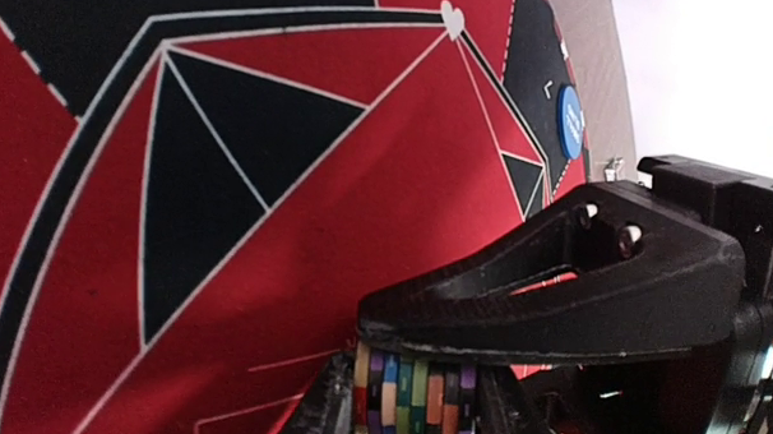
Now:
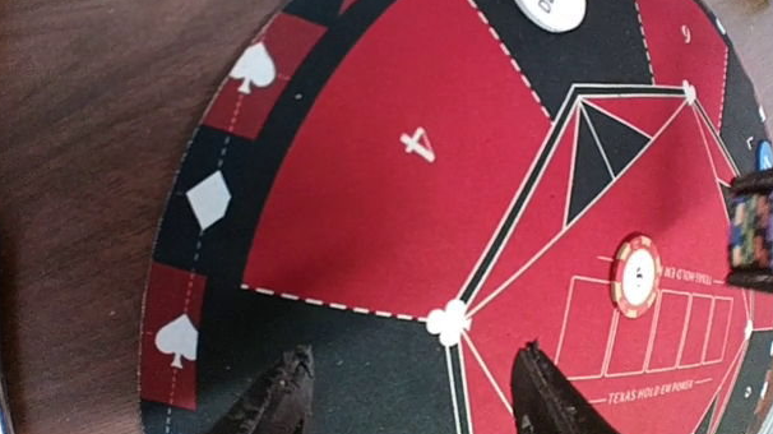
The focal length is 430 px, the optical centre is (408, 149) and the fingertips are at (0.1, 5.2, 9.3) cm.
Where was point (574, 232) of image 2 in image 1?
[173, 347]
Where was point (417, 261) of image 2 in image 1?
out of view
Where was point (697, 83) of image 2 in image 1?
[466, 6]
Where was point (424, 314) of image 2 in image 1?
out of view
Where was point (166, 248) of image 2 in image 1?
out of view
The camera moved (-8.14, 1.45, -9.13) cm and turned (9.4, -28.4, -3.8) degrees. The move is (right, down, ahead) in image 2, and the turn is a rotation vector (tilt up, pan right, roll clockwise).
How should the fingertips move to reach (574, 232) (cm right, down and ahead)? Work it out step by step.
Match in image 1: (173, 347)
Lens distortion: too large to triangulate
Estimated depth ≈ 16.8 cm
Right of the camera ≈ 6.9 cm
Down from the camera ≈ 3.5 cm
Offset = (right, down, depth) − fingertips = (6.9, 3.5, 16.8) − (0.1, 5.2, 9.3) = (6.8, -1.7, 7.5) cm
Between the fingers? no
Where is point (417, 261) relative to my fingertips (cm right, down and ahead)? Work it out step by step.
Match in image 1: out of view, so can't triangulate
Estimated depth ≈ 13.7 cm
Right of the camera = (x − centre x) × depth ÷ focal length = (417 − 408) × 13.7 ÷ 430 = 0.3 cm
Down from the camera = (y − centre y) × depth ÷ focal length = (261 − 149) × 13.7 ÷ 430 = 3.6 cm
Offset = (right, down, depth) − fingertips = (0.3, 3.6, 13.7) − (0.1, 5.2, 9.3) = (0.2, -1.6, 4.4) cm
Between the fingers? no
